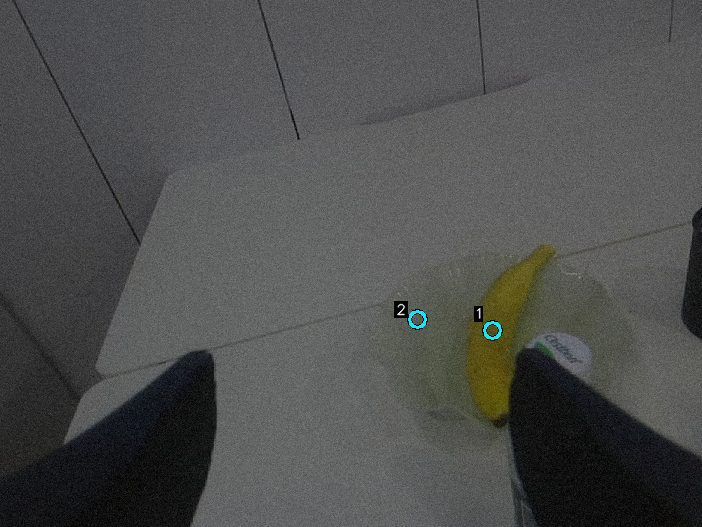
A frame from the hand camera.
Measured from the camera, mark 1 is 48 centimeters away.
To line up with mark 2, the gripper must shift right.
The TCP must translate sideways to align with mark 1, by 12 centimeters to the right.
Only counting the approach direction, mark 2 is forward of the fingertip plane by 38 centimeters.
